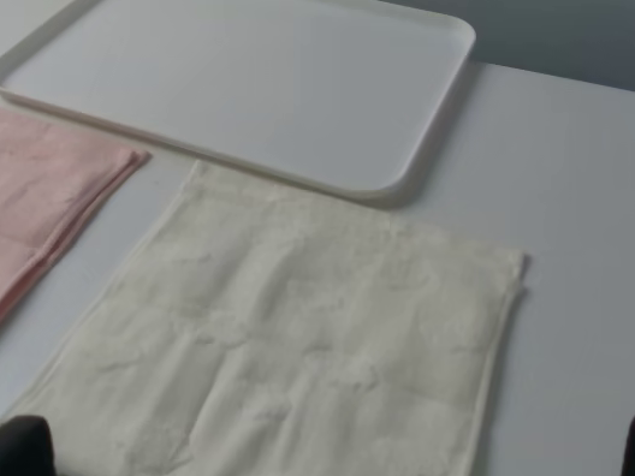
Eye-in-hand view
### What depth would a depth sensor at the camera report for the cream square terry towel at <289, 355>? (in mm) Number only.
434

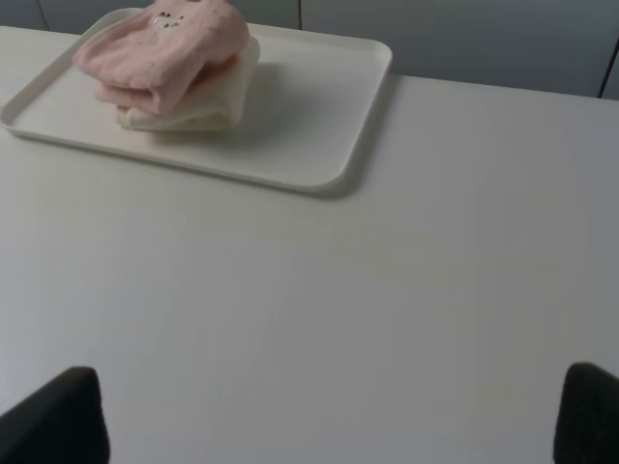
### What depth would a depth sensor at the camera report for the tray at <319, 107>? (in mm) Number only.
597

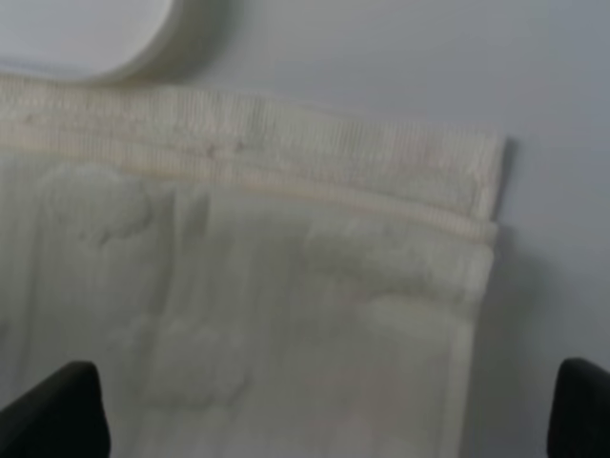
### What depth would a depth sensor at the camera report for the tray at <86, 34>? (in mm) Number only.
212

